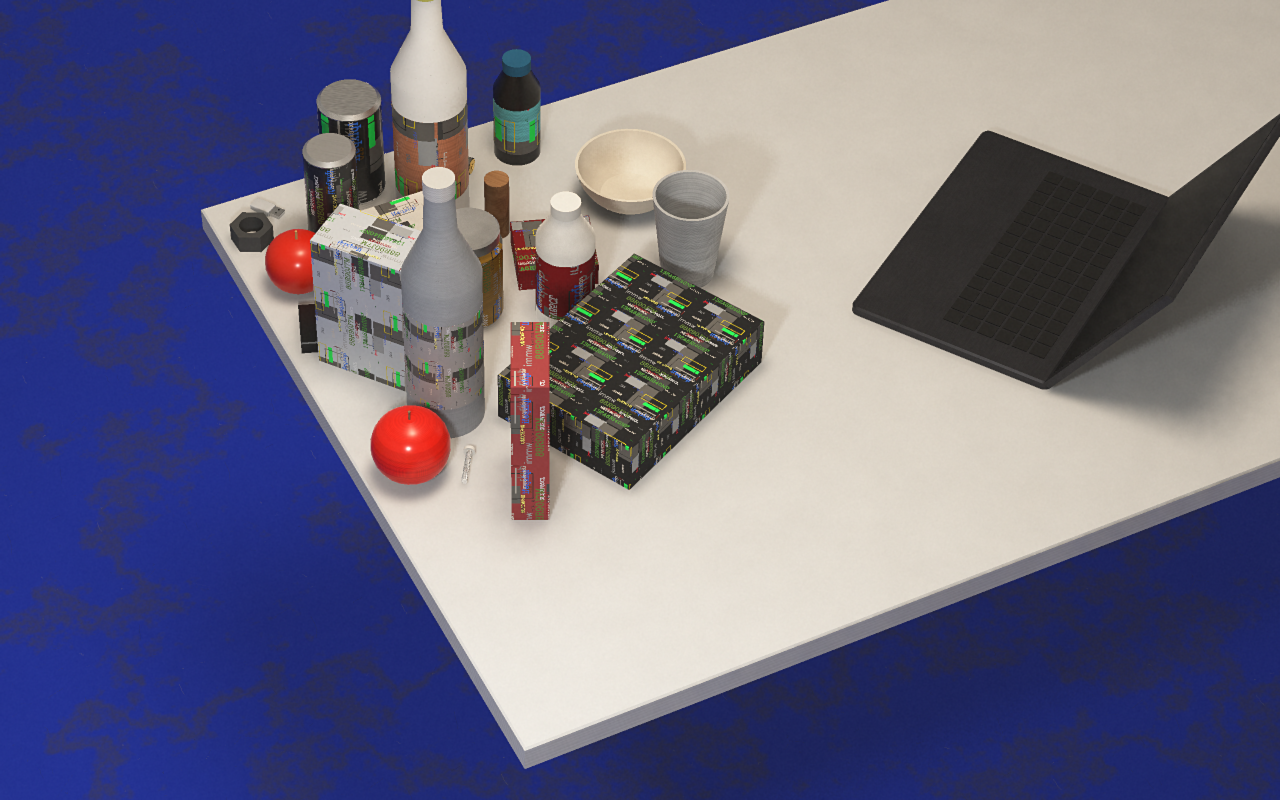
The bottle at (x=517, y=110) lies at roughly 3.09 m from the camera.
From the lens, the bowl at (x=626, y=168) is about 3.13 m away.
A straight line from the surface at (x=733, y=708) to the bottle at (x=517, y=110) would be 0.87 m long.
From the look of it, the nut at (x=251, y=225) is 3.05 m from the camera.
Measured from the camera, the surface at (x=1073, y=243) is 3.06 m away.
